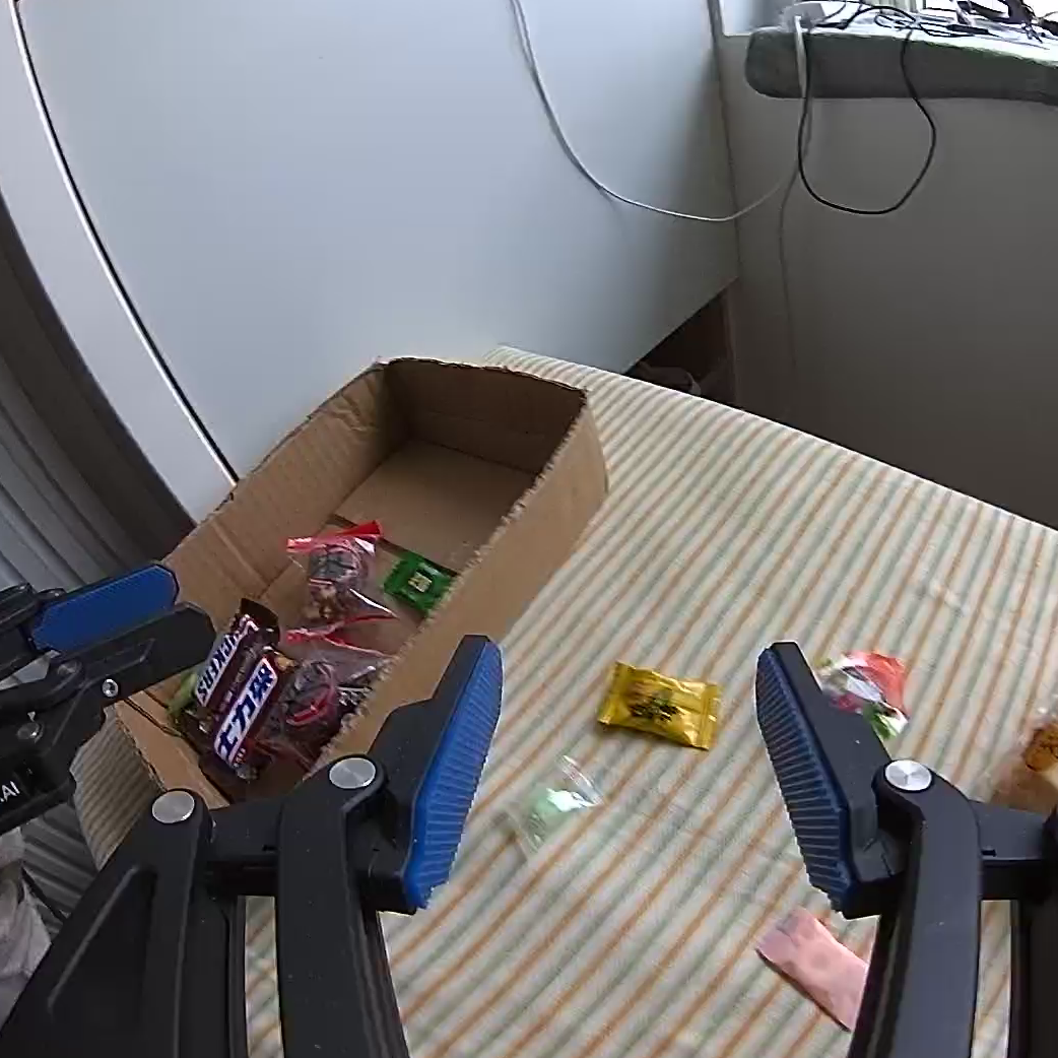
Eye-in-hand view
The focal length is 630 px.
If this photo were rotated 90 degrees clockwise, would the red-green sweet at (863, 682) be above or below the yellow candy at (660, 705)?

Below.

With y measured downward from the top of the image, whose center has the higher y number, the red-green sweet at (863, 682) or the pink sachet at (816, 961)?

The pink sachet.

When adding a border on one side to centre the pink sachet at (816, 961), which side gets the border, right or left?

Right.

